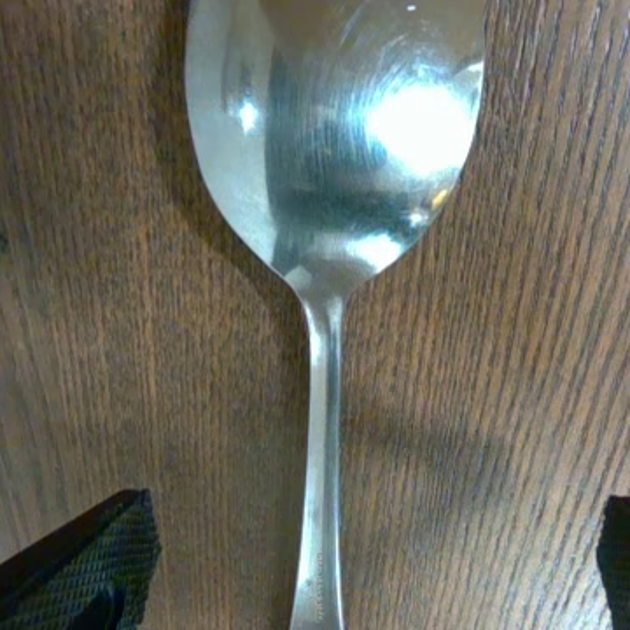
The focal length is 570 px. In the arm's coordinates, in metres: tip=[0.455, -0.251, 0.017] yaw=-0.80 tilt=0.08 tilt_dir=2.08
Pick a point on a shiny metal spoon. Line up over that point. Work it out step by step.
Shiny metal spoon: pixel (336, 81)
Where the gripper would land: (380, 443)
Gap right in the picture ≈ -0.005 m
Gap up in the picture ≈ 0.068 m
Picture right, in the arm's axes = (cos(yaw), sin(yaw)) = (cos(-0.80), sin(-0.80)) = (0.697, -0.717)
Picture up, in the arm's axes = (-sin(yaw), cos(yaw)) = (0.717, 0.697)
Move = gap right × picture right + gap up × picture up = -0.005 × (0.697, -0.717) + 0.068 × (0.717, 0.697) = (0.045, 0.051) m
New position = tip + move = (0.455, -0.251) + (0.045, 0.051) = (0.500, -0.200) m
Length of the move = √(0.045² + 0.051²) = 0.068 m
Lined up before the move (within 0.02 m)? 0.068 ≥ 0.02, so no
